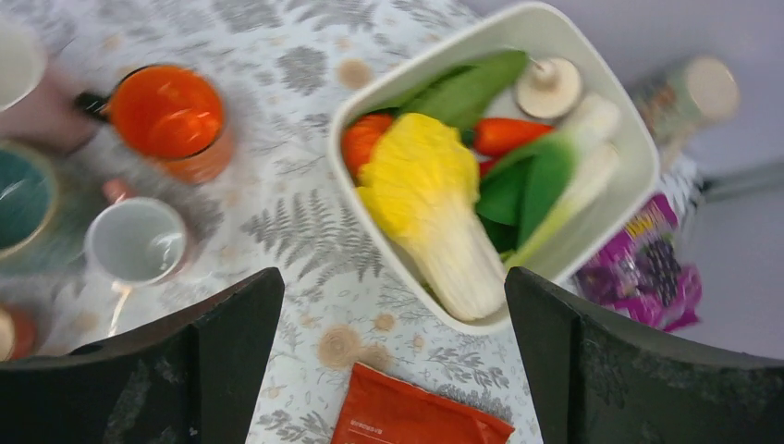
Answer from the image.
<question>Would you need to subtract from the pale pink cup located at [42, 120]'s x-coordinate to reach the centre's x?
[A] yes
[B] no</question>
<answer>B</answer>
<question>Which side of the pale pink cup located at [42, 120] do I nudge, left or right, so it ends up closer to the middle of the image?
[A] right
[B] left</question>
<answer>B</answer>
